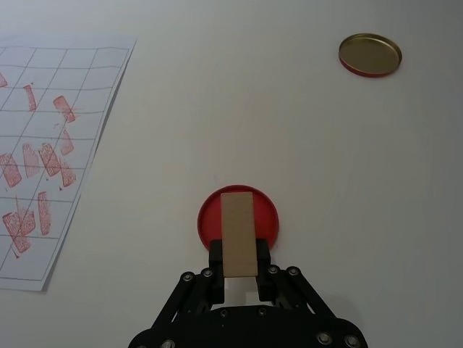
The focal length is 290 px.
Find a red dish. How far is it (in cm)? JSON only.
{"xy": [209, 218], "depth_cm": 22.1}
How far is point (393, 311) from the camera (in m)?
0.19
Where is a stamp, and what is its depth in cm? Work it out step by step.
Location: (238, 234)
Opposite edges: (236, 192), (240, 277)
Size in pixels = sqrt((240 - 236)^2 + (277 - 192)^2) = 85 px
True size: about 4.6 cm
Depth = focal length * true size / size in pixels = 290 * 4.6 / 85 = 15.7 cm
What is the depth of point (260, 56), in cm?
30.6
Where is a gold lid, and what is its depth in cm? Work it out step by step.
Location: (370, 54)
Opposite edges: (338, 55), (401, 55)
Size in pixels = 401 - 338 = 63 px
True size: about 6.5 cm
Depth = focal length * true size / size in pixels = 290 * 6.5 / 63 = 29.9 cm
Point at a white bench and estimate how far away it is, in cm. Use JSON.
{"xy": [289, 130], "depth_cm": 26.3}
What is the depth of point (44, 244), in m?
0.23
